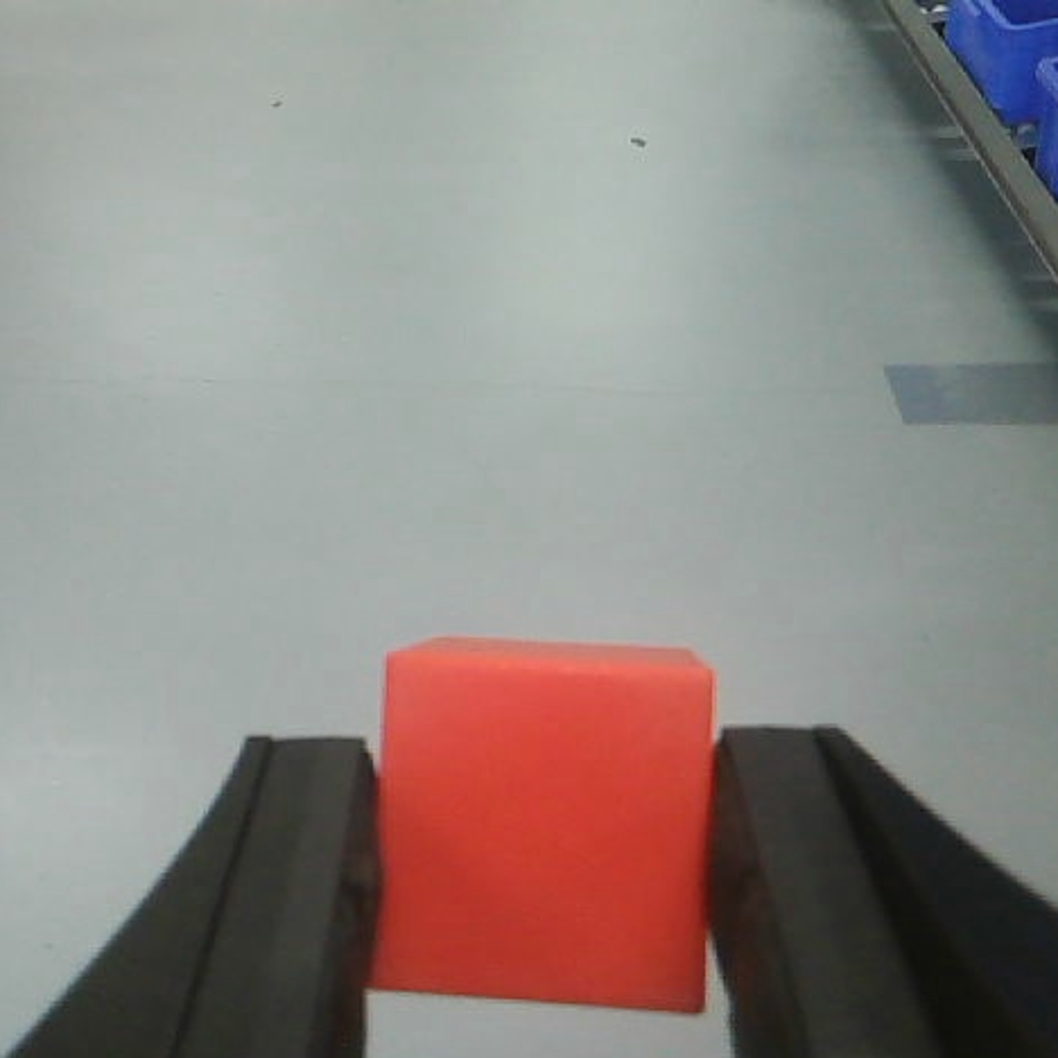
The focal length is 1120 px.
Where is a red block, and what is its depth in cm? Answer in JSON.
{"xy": [543, 767], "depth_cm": 11.1}
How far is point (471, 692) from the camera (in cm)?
11.2
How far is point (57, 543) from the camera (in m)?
1.47
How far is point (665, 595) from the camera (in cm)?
138.7
